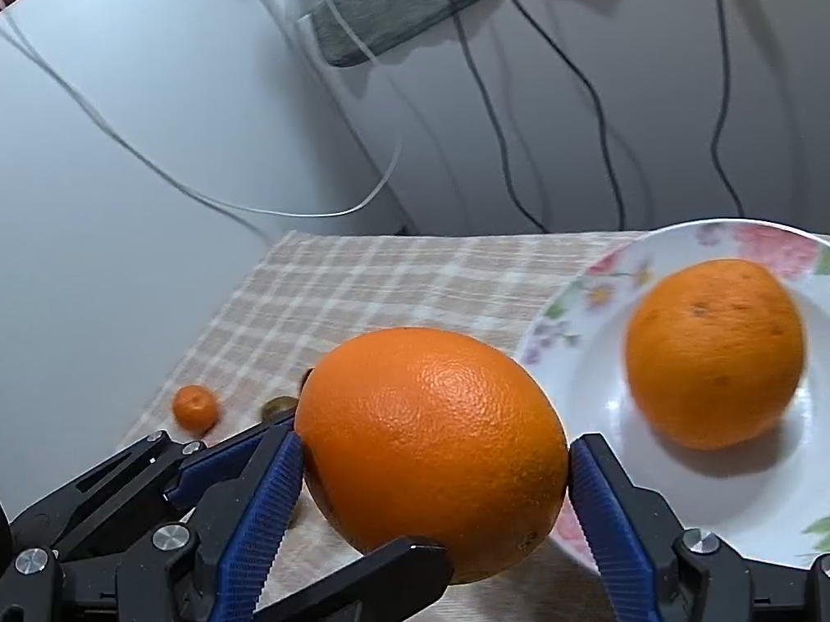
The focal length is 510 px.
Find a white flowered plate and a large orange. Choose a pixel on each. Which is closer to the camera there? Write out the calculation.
White flowered plate: pixel (806, 489), depth: about 13.6 cm
Large orange: pixel (424, 430), depth: about 10.2 cm
Compare the depths: 10.2 < 13.6
Answer: large orange
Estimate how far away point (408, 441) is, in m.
0.101
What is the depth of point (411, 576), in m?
0.089
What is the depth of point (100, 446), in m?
0.396
